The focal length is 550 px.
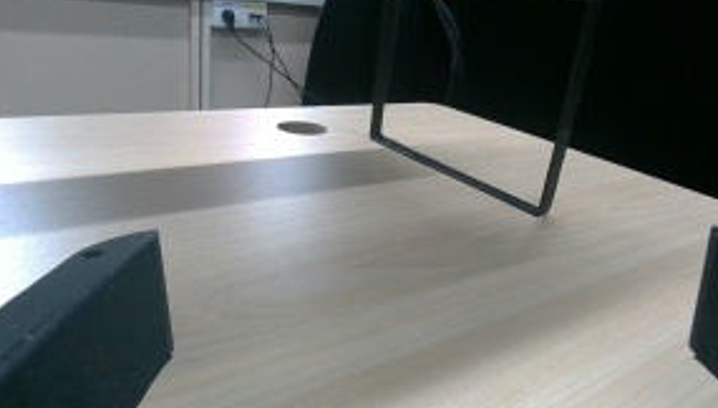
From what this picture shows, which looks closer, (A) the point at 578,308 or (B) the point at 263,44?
(A) the point at 578,308

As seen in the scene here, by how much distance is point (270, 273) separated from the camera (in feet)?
1.022

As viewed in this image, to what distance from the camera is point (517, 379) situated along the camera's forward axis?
24.2 centimetres

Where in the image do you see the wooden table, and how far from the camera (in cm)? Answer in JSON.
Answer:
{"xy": [381, 318], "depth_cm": 27.7}

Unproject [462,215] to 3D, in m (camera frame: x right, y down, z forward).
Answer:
(0.081, 0.009, 0.422)

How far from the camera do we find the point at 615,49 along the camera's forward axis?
1.160 meters

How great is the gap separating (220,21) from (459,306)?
1625 millimetres

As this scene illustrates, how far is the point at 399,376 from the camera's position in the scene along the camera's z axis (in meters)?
0.236

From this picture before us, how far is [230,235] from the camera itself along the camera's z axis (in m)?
0.352

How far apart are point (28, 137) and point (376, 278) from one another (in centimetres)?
36.6

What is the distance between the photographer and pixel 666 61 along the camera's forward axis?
1.076 metres

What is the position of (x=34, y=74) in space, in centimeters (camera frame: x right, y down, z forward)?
(-86.6, -34.7, 149.8)

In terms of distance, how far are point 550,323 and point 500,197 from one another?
0.191 m

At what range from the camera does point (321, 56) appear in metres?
1.729

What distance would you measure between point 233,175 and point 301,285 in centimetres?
18.5

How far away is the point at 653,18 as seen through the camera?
108.6 centimetres

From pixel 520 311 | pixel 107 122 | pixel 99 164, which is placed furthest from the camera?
pixel 107 122

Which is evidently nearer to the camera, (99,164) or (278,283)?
(278,283)
